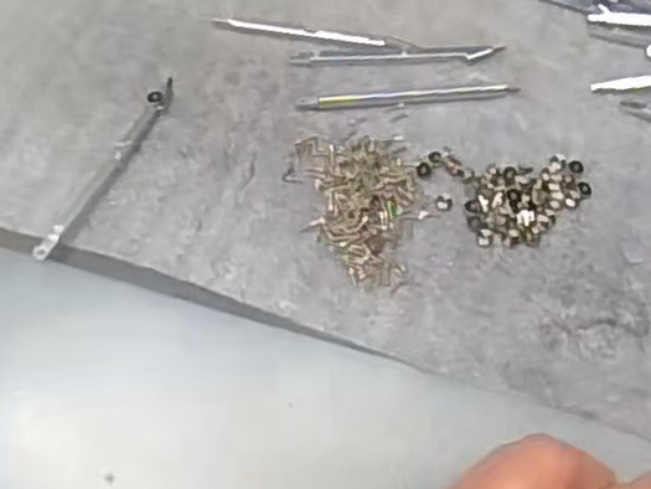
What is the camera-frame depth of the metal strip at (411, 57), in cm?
39.8
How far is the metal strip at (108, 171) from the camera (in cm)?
36.1
